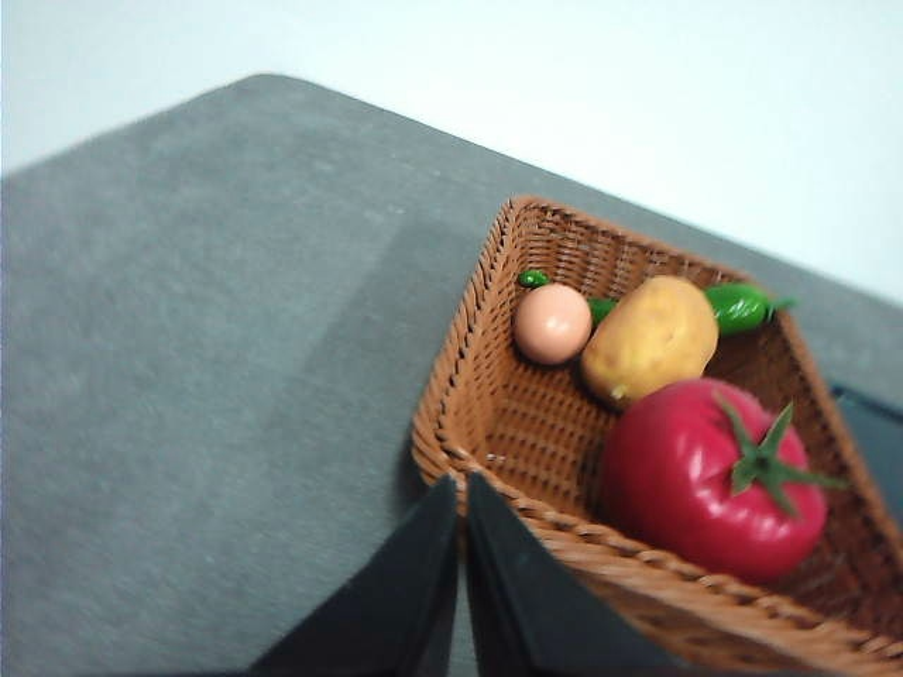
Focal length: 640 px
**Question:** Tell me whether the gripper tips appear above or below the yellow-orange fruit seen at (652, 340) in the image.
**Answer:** below

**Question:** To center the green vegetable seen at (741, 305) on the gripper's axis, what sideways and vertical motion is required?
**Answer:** 172 mm to the right, 49 mm down

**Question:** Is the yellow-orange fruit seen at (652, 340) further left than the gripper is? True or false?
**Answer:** false

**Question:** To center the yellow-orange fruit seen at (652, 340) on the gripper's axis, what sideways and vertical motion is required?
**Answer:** 94 mm to the right, 42 mm down

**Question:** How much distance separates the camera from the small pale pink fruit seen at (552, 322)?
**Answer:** 342 mm

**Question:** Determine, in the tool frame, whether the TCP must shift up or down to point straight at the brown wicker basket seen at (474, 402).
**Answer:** down

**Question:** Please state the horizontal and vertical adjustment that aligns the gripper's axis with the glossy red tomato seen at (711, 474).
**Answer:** 90 mm to the right, 57 mm down

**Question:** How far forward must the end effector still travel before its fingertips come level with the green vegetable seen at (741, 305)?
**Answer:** 277 mm

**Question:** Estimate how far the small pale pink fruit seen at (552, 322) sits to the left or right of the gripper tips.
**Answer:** 47 mm to the right

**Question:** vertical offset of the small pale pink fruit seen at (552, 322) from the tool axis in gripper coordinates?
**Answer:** 40 mm down

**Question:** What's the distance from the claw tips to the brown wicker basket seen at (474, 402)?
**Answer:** 156 mm

